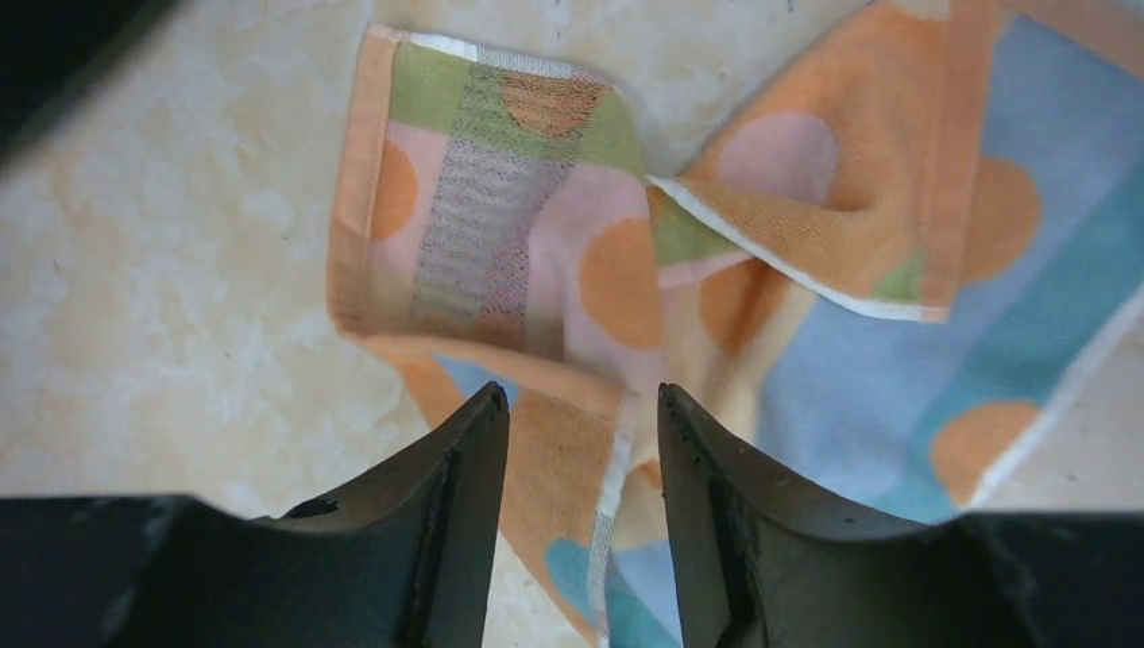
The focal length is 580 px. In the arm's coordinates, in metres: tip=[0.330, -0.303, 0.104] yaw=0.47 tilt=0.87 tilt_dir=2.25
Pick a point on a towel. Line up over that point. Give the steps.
Towel: pixel (872, 277)
Spot straight below the gripper: (611, 380)
Error right in the picture ~ 0.084 m
Error up in the picture ~ 0.035 m
Picture right, in the arm's axes = (cos(yaw), sin(yaw)) = (cos(0.47), sin(0.47)) = (0.892, 0.453)
Picture up, in the arm's axes = (-sin(yaw), cos(yaw)) = (-0.453, 0.892)
Move = error right * picture right + error up * picture up = 0.084 * (0.892, 0.453) + 0.035 * (-0.453, 0.892) = (0.059, 0.069) m
New position = tip + move = (0.330, -0.303) + (0.059, 0.069) = (0.389, -0.234) m
Distance to move = sqrt(0.059**2 + 0.069**2) = 0.091 m
Already lined up (within 0.02 m)? 0.091 >= 0.02, so no
